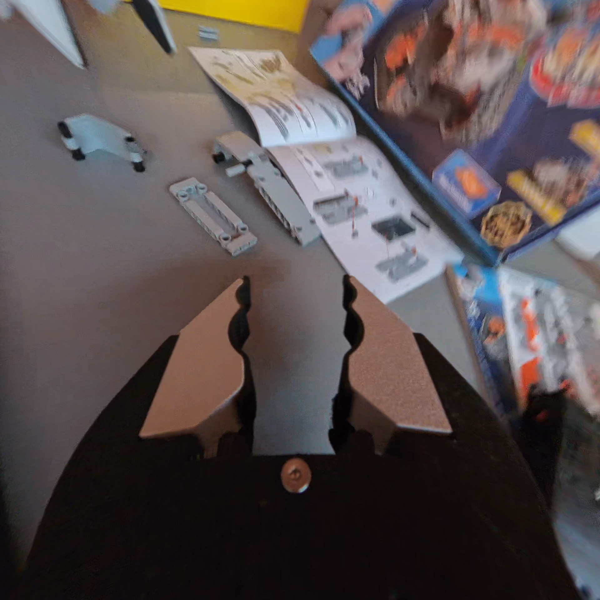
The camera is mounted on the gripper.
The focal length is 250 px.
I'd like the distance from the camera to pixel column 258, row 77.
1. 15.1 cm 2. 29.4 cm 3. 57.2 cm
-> 2
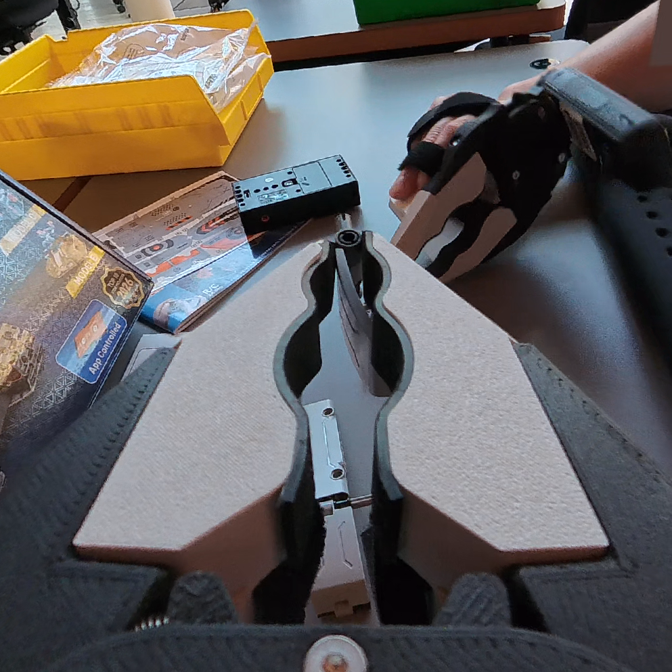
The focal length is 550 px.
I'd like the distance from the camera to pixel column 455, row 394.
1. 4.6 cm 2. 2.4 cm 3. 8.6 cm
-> 3
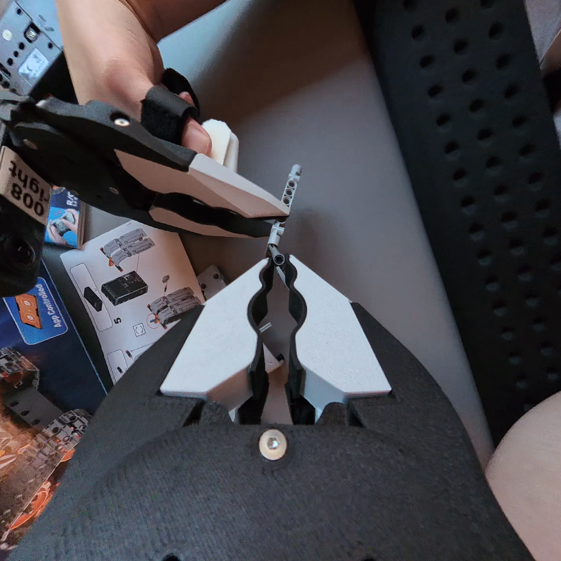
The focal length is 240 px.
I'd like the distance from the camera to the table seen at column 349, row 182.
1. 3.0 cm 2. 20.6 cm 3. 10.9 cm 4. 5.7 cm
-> 2
